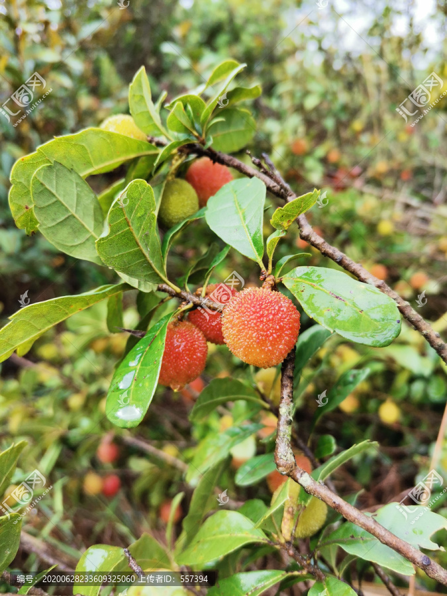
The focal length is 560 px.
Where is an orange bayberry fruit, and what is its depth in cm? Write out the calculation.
Pixel: (260, 326)
Endpoints: (242, 291), (279, 363)
Apparent size = √((279 - 242)² + (363 - 291)²) = 81 px
Physical size ≈ 1.9 cm
Depth = focal length · physical size / apparent size = 560 · 1.9 / 81 = 13.1 cm
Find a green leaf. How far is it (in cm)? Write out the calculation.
Pixel: (73, 157)
Endpoints: (9, 195), (146, 142)
Apparent size = √((146 - 9)² + (195 - 142)²) = 147 px
Physical size ≈ 3.8 cm
Depth = focal length · physical size / apparent size = 560 · 3.8 / 147 = 14.5 cm
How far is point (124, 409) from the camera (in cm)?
12.6
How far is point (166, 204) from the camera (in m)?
0.159
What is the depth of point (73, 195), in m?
0.137
